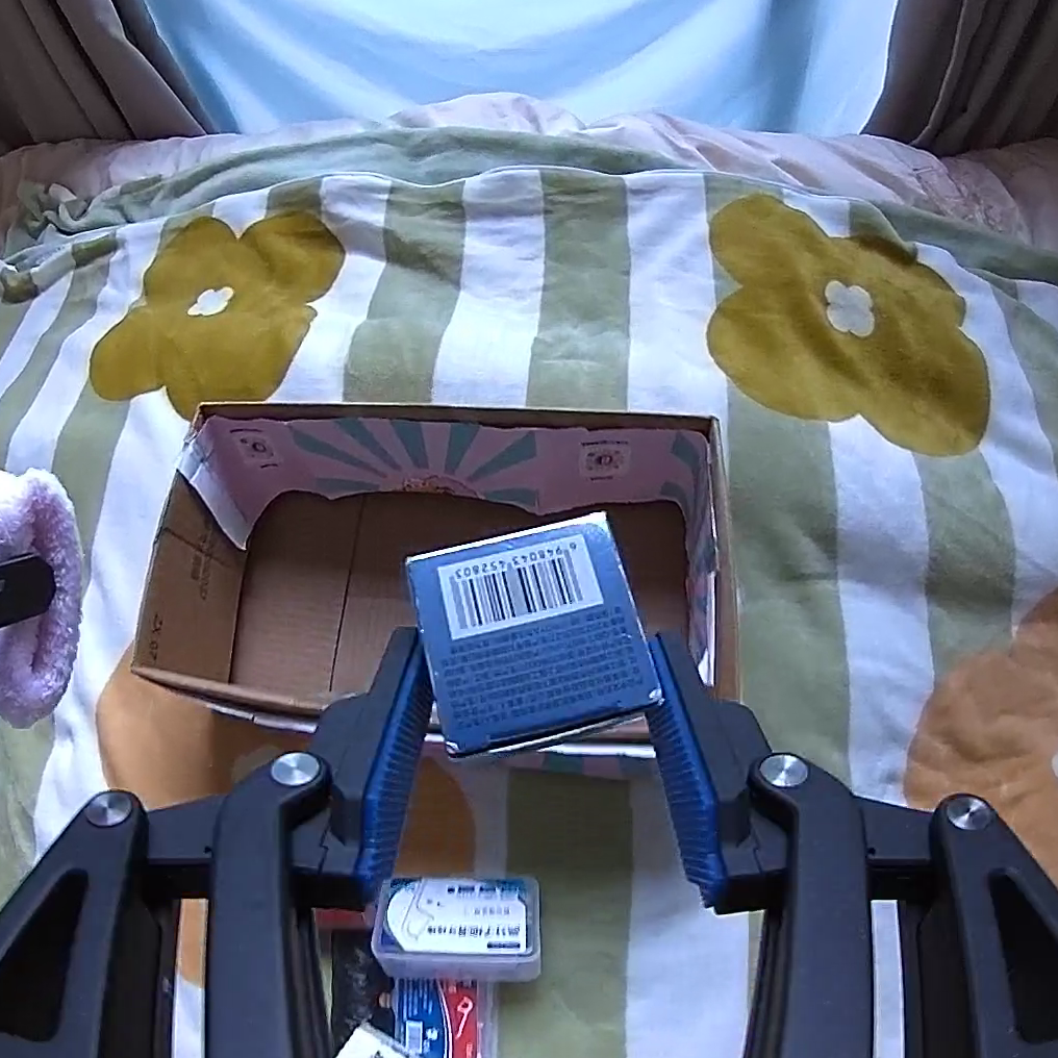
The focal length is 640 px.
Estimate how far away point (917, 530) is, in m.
0.371
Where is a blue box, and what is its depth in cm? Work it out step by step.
Pixel: (533, 640)
Endpoints: (426, 663), (638, 613)
Span in the image = sqrt((638 - 426)^2 + (663 - 613)^2) = 218 px
Real span: about 3.7 cm
Depth = focal length * real span / span in the image = 640 * 3.7 / 218 = 10.9 cm
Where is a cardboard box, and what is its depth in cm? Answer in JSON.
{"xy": [283, 620], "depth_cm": 39.8}
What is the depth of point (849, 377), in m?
0.444
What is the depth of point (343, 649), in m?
0.390
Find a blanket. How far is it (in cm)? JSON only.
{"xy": [846, 557], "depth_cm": 38.2}
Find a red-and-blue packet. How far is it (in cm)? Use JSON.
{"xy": [455, 1021], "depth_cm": 25.4}
